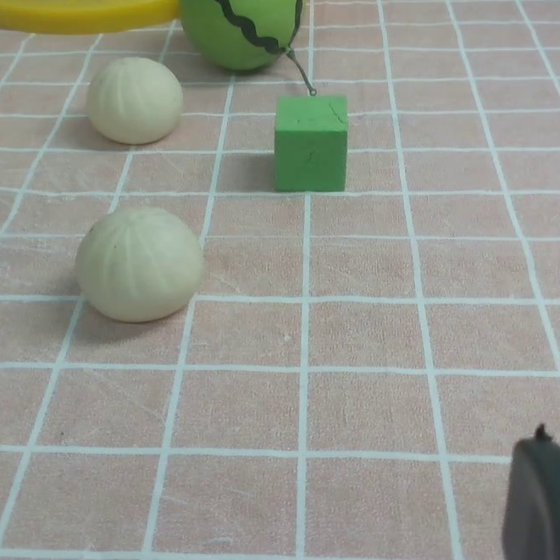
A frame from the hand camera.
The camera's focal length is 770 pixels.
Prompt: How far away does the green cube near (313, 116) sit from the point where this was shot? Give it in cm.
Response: Roughly 38.6 cm.

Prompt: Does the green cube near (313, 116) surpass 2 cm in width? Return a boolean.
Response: True

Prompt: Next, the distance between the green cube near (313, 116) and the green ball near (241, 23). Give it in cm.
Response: Roughly 10.2 cm.

